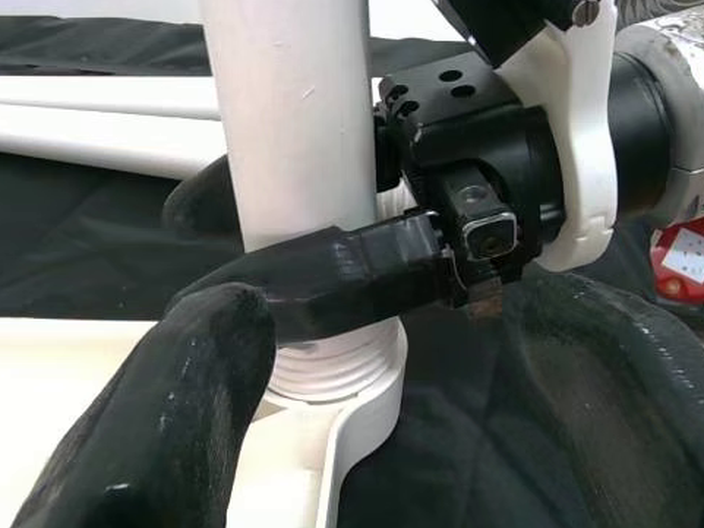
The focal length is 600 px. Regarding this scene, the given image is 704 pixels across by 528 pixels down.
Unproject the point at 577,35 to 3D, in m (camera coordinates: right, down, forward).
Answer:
(0.044, -0.045, 0.117)

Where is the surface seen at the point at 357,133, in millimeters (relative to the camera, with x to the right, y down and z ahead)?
(1, -30, 138)

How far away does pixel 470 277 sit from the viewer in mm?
136

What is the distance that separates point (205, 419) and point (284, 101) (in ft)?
0.269

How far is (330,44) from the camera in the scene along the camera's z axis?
0.126 metres

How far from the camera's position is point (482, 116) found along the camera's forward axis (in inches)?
5.33

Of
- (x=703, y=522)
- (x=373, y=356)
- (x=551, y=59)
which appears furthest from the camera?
(x=373, y=356)

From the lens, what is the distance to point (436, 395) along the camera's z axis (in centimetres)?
20.0

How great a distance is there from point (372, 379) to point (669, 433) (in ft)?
0.382

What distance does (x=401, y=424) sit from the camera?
0.193 m

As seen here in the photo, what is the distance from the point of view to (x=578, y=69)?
0.122 m

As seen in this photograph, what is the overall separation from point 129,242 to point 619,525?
0.777 ft

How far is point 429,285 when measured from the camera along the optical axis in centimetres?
13.7

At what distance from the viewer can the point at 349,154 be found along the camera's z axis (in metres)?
0.139

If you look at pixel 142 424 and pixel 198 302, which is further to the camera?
pixel 198 302

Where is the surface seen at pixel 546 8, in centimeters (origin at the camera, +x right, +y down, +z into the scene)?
(3.6, -4.7, 11.0)

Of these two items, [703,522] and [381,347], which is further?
[381,347]

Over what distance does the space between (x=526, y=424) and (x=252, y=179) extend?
4.63 inches

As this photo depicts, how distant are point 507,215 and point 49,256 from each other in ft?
0.699

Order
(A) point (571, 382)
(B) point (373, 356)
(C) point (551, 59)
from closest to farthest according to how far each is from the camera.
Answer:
(A) point (571, 382) < (C) point (551, 59) < (B) point (373, 356)

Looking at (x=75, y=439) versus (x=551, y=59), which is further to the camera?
(x=551, y=59)

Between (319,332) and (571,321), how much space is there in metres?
0.064

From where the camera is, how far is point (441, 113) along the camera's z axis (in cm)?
13.8
